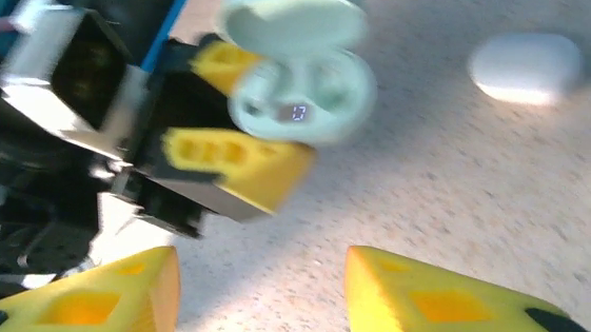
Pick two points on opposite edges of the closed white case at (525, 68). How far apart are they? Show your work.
Actual span ≈ 4.4 cm
Edge pixels: (525, 33), (525, 103)
Span in the image = 103 − 33 = 70 px
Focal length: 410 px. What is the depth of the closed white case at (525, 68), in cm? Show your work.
Depth = focal length × actual span / span in the image = 410 × 4.4 / 70 = 25.8 cm
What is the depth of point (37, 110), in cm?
17.1
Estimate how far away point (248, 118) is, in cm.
17.3
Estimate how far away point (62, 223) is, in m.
0.26
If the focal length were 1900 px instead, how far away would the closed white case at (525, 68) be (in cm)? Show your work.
Depth = focal length × actual span / span in the image = 1900 × 4.4 / 70 = 119.4 cm
